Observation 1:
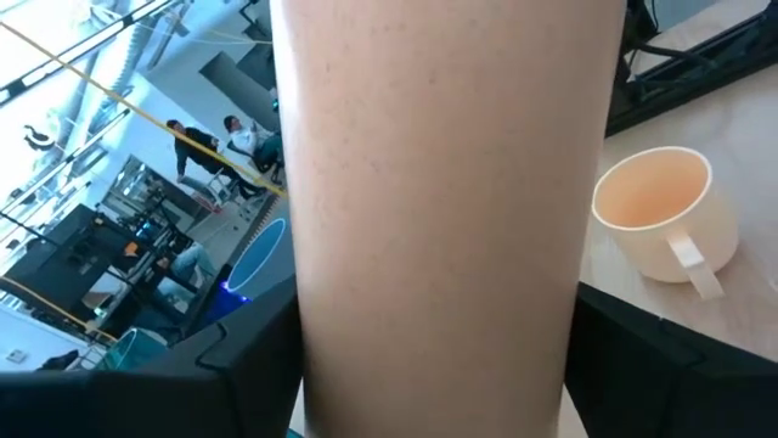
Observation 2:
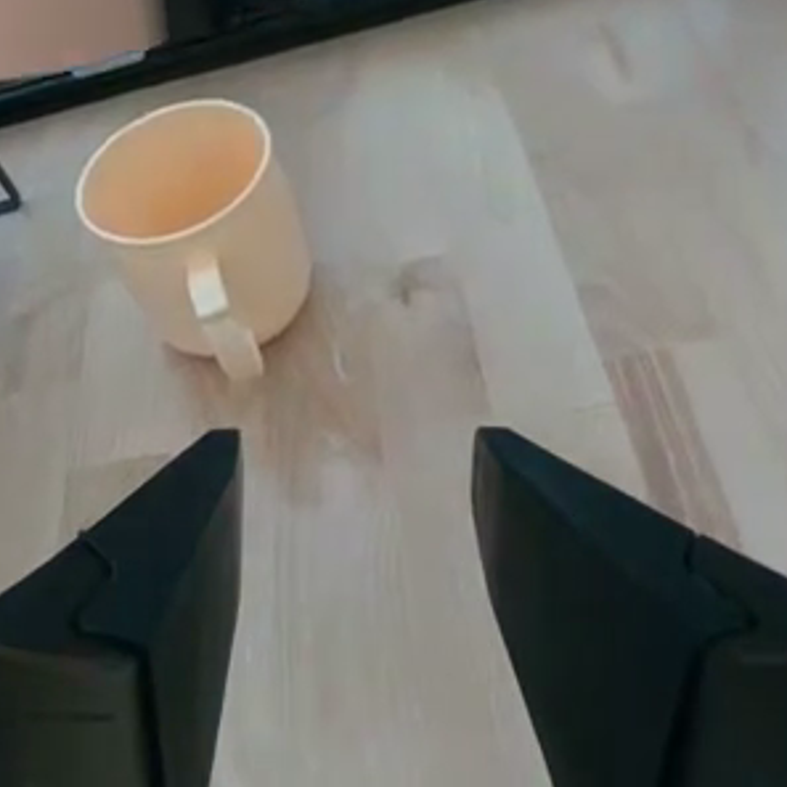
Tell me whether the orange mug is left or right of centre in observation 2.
Left.
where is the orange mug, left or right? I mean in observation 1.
Right.
